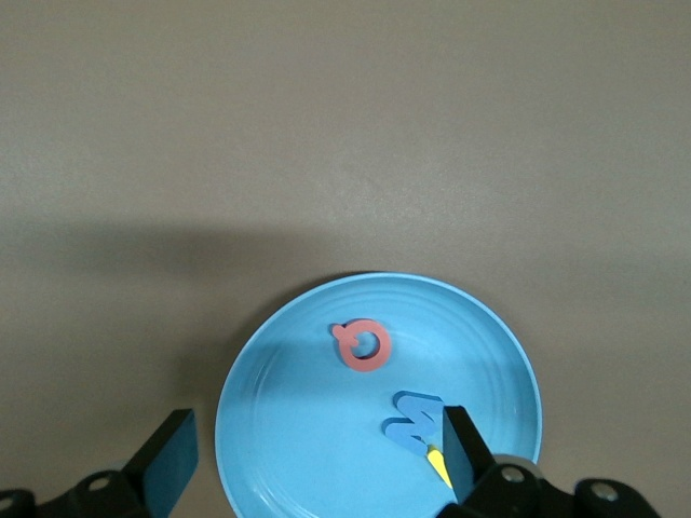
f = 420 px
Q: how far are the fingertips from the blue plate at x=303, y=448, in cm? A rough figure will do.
12 centimeters
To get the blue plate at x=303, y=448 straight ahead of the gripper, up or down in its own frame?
down
